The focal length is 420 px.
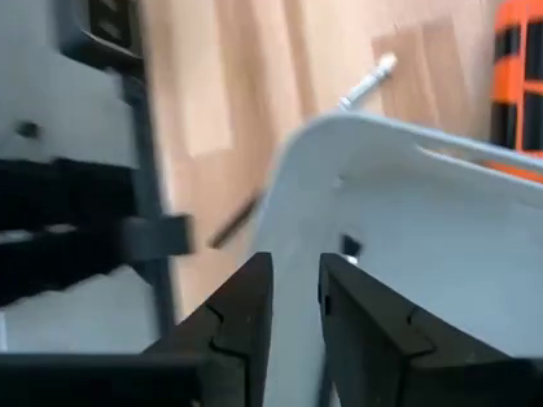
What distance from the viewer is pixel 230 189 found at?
0.818 ft

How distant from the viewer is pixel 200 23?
0.851 ft

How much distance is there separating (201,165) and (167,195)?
3.1 centimetres

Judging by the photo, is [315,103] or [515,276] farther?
[315,103]

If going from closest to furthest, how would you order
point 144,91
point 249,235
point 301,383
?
point 301,383, point 249,235, point 144,91

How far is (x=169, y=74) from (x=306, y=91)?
0.10 meters

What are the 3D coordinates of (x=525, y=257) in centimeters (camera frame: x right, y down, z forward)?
(11.1, 2.3, 18.7)

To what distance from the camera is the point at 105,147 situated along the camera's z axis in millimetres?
1381

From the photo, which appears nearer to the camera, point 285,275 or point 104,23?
point 285,275

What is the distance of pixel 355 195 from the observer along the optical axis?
0.705 feet

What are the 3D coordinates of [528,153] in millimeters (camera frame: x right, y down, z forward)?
(96, -19, 160)

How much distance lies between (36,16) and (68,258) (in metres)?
1.10

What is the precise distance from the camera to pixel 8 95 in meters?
1.58

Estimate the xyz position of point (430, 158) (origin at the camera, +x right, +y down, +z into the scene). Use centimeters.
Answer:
(6.1, -1.7, 16.3)

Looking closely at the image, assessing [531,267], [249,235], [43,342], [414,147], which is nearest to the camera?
[414,147]

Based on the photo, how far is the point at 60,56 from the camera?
147.2 cm

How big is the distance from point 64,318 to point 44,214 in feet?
2.64

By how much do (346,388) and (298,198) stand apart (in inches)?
3.81

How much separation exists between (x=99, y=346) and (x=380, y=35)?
1465 mm

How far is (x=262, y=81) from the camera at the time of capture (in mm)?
242

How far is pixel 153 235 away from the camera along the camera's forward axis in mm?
261

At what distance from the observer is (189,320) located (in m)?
0.07

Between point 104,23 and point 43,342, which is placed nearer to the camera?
point 104,23
